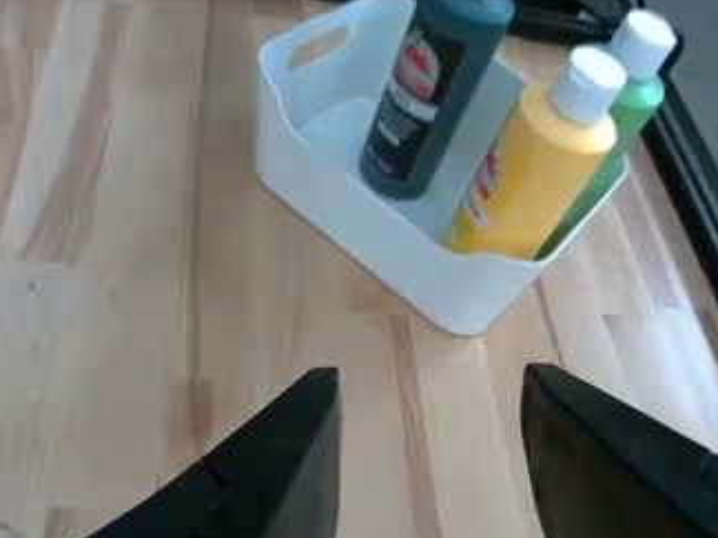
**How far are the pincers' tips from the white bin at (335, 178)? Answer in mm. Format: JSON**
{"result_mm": 293}

